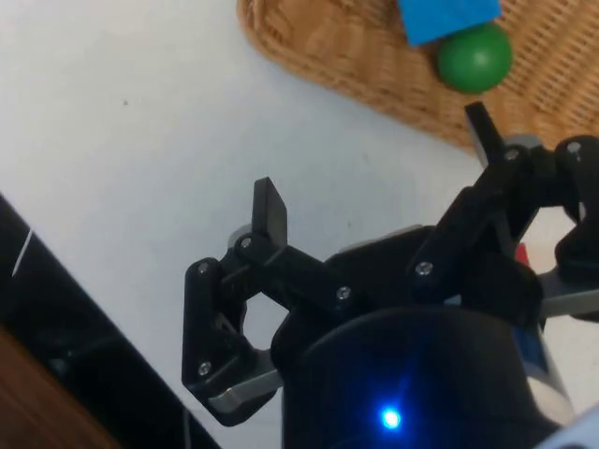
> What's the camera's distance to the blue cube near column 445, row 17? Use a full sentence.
The image puts the blue cube near column 445, row 17 at a depth of 30.1 cm.
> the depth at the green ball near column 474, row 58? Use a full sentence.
Measured from the camera, the green ball near column 474, row 58 is 33.0 cm away.
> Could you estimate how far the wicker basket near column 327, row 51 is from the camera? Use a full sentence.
From where the picture was taken, the wicker basket near column 327, row 51 is about 34.3 cm away.
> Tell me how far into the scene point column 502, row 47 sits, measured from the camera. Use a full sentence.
Measured from the camera, point column 502, row 47 is 32.8 cm away.
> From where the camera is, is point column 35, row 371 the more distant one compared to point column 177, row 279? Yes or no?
yes
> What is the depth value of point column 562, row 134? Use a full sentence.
The range from the camera to point column 562, row 134 is 38.3 cm.
